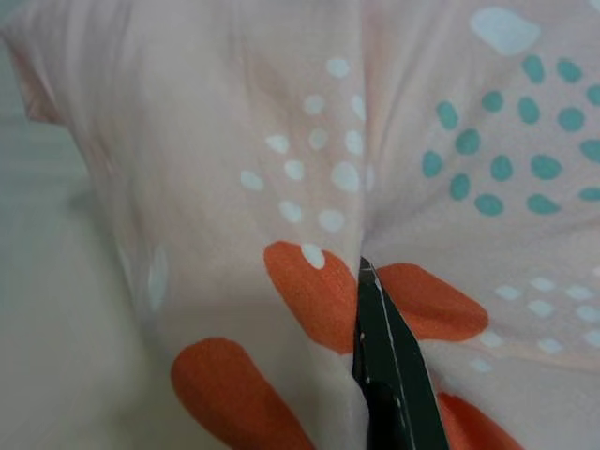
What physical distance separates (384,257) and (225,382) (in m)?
0.05

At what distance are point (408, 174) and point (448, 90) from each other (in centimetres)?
2.6

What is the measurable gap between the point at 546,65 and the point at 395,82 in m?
0.04

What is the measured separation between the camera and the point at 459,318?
97 mm

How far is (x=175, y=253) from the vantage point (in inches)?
3.11

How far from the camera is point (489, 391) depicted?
8.7 cm

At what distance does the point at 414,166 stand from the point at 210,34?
0.211 feet

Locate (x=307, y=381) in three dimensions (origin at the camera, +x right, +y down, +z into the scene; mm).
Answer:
(1, 27, 68)

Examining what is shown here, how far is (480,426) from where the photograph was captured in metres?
0.08

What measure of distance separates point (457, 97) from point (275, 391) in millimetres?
88

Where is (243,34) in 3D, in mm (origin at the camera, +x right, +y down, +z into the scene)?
(-15, -50, 100)

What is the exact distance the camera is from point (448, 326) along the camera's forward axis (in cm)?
9.6

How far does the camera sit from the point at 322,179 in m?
0.09

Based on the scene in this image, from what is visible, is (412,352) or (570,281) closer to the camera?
(412,352)

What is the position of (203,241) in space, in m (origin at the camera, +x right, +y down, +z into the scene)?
(-0.020, 0.003, 0.077)

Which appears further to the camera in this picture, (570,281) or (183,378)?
(570,281)

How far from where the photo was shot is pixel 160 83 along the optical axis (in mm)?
94

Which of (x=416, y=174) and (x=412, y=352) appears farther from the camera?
(x=416, y=174)

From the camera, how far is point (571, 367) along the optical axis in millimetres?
95

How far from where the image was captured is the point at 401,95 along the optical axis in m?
0.10
